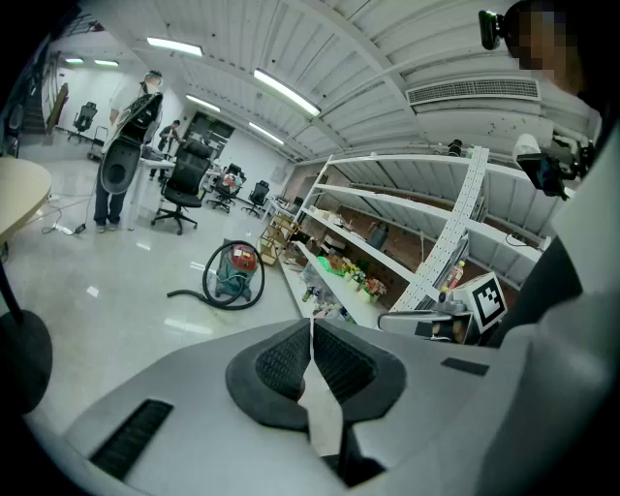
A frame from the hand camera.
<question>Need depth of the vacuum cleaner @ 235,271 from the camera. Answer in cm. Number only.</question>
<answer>118.8</answer>
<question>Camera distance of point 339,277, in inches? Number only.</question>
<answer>58.3</answer>
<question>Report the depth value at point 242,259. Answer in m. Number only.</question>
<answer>1.186</answer>
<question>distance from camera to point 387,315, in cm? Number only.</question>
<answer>19.0</answer>
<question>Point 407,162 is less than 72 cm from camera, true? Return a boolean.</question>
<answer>false</answer>
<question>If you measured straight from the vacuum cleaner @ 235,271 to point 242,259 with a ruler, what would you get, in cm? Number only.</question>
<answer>13.2</answer>
